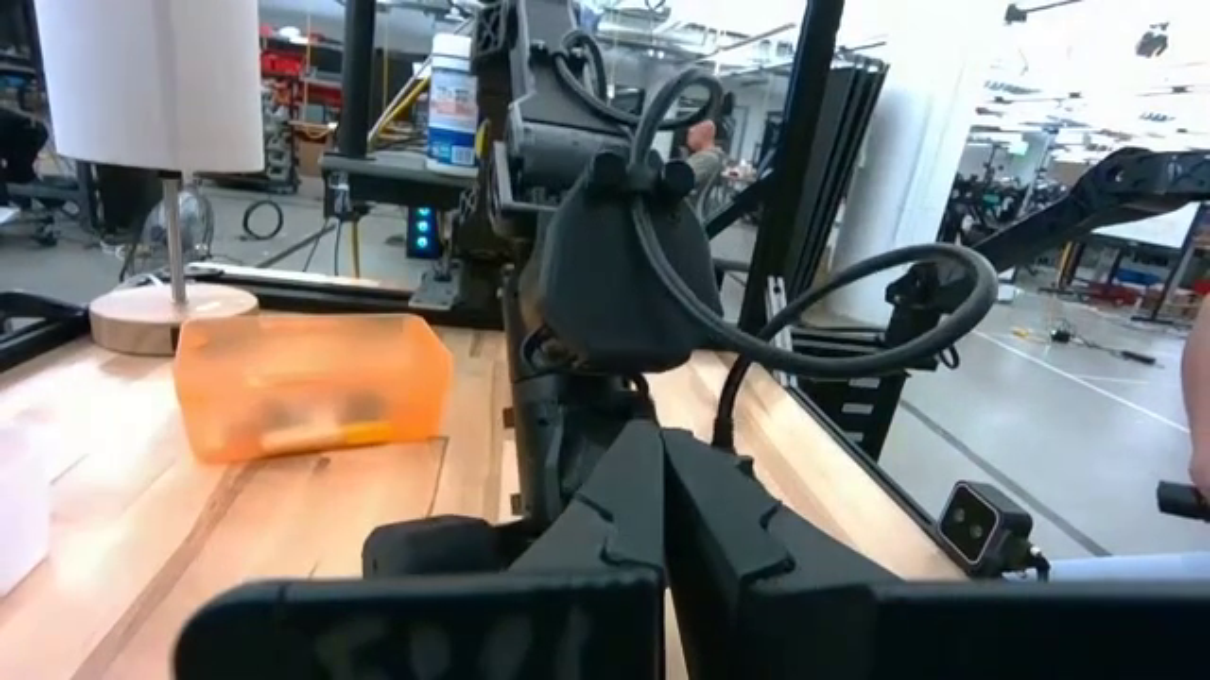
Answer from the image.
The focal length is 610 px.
- How wide is the orange bin at x=295, y=384 from the gripper's point of view in centimetres? Tell me briefly.
- The orange bin at x=295, y=384: about 9.6 centimeters.
- Estimate how far from the lens the orange bin at x=295, y=384 is. Use centimetres. Tell me briefly.
- Estimated at 42.0 centimeters.
